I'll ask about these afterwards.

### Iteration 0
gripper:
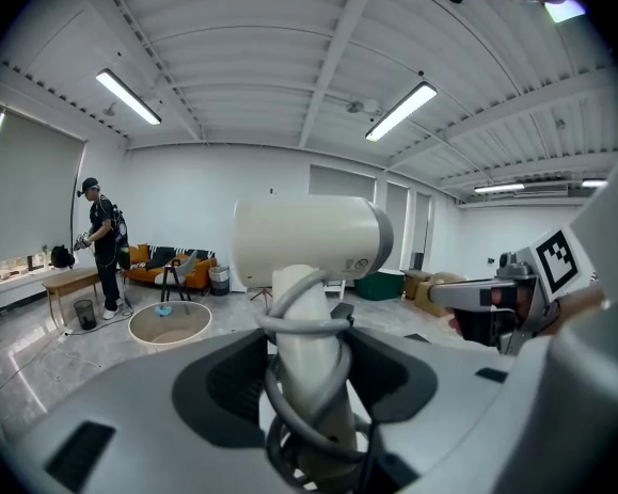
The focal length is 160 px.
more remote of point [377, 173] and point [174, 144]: point [377, 173]
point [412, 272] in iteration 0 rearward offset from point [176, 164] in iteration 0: 79 centimeters

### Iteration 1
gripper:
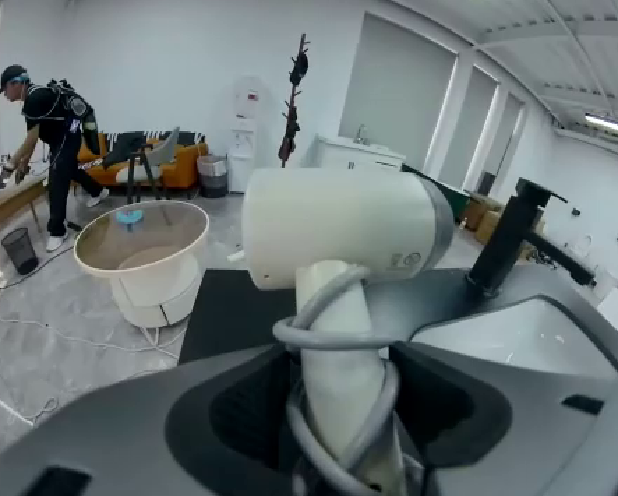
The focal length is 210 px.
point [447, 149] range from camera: 260 centimeters
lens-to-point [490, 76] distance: 200 centimeters
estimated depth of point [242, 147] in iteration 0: 257 centimeters
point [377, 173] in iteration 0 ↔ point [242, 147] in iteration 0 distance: 281 centimeters
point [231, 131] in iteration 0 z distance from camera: 233 centimeters
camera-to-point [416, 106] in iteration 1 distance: 236 centimeters
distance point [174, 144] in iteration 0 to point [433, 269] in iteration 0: 668 centimeters
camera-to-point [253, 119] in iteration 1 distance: 202 centimeters
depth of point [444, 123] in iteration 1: 242 centimeters
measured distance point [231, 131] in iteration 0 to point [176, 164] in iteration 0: 120 centimeters
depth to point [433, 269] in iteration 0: 380 centimeters
